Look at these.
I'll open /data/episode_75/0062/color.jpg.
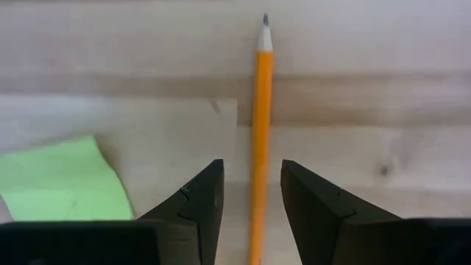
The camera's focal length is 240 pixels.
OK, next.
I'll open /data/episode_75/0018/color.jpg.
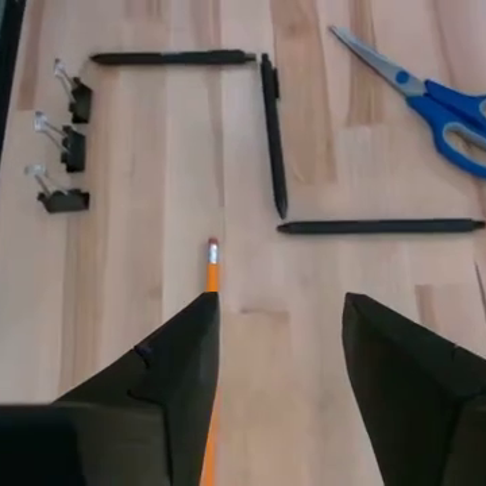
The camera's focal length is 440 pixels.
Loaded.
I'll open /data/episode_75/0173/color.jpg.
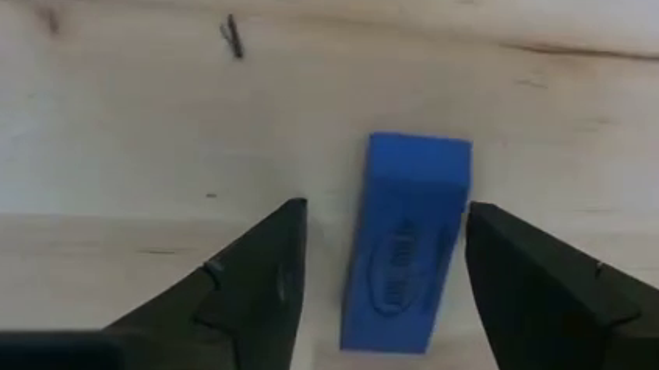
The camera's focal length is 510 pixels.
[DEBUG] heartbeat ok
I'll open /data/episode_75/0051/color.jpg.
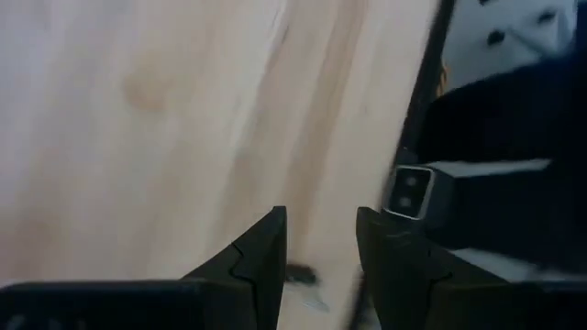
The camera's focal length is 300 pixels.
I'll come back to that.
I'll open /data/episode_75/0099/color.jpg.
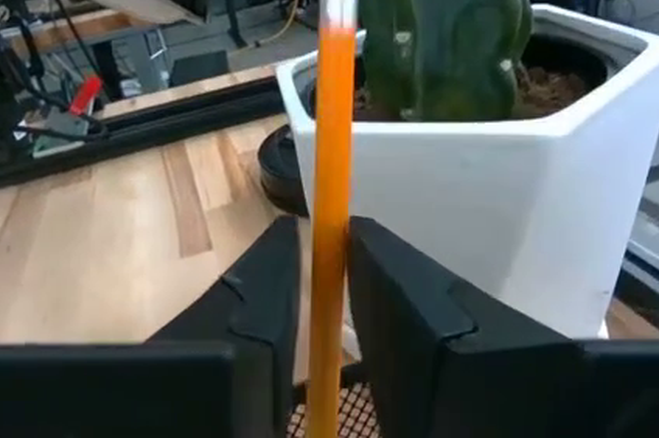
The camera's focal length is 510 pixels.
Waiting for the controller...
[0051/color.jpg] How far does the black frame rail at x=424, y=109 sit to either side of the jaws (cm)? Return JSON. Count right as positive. {"right_cm": 11.8}
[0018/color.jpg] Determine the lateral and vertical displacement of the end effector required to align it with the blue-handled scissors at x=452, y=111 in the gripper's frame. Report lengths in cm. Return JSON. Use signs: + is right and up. {"right_cm": 14.5, "up_cm": 3.0}
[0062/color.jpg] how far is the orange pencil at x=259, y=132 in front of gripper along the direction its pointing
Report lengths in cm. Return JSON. {"result_cm": 1.8}
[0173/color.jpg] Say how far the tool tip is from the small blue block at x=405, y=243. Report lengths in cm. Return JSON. {"result_cm": 0.4}
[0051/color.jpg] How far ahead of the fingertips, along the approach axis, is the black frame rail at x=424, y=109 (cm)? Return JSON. {"result_cm": 20.5}
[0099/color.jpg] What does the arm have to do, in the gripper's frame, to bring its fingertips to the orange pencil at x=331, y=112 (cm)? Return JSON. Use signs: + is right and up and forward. {"right_cm": -0.1, "up_cm": 2.9, "forward_cm": -0.2}
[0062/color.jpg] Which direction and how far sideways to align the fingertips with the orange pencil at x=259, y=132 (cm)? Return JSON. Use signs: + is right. {"right_cm": 0.2}
